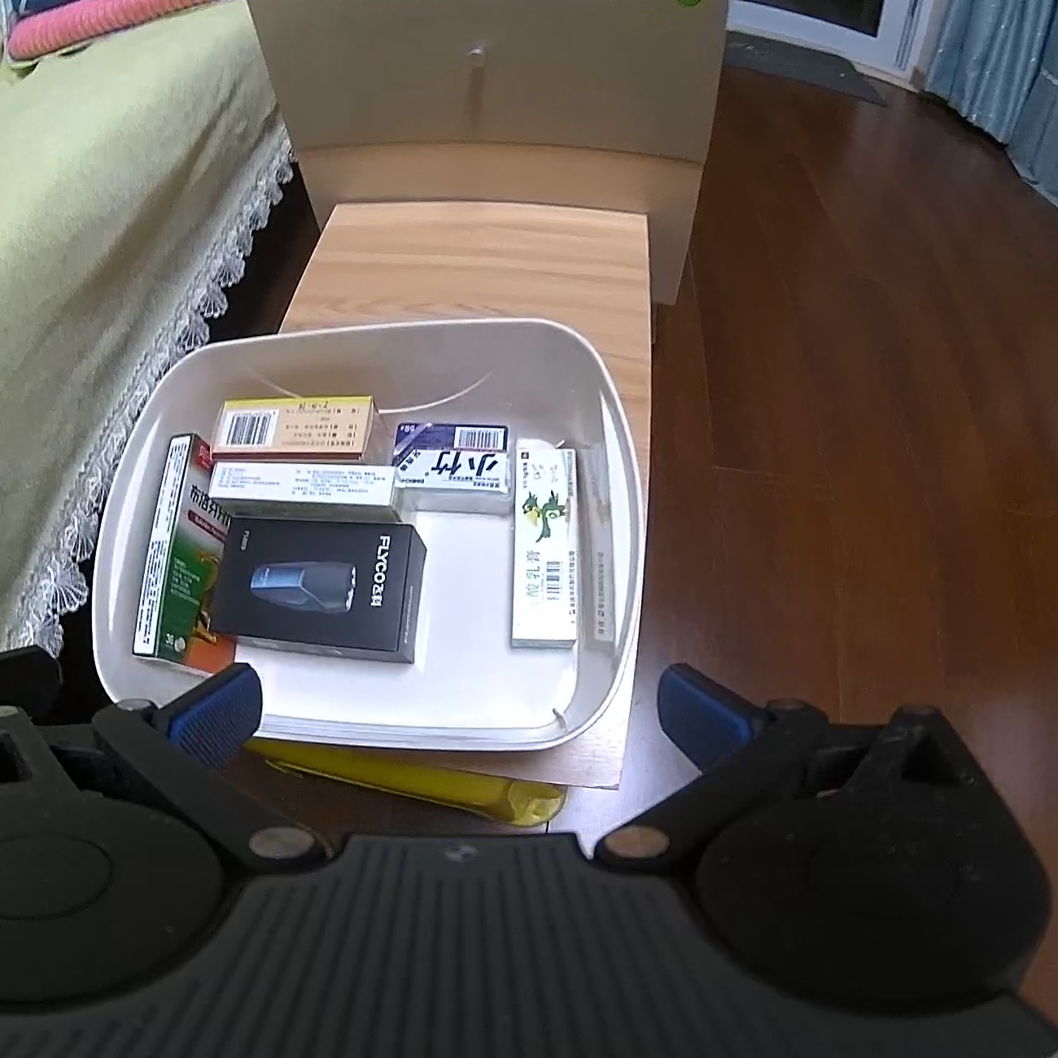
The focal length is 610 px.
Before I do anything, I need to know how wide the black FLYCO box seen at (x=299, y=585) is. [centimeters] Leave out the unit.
8.2
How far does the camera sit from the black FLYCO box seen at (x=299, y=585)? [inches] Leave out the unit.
14.5
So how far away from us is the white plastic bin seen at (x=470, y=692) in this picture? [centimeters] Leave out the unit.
37.6
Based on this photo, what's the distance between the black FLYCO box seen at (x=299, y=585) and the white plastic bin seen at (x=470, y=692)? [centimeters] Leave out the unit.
12.6
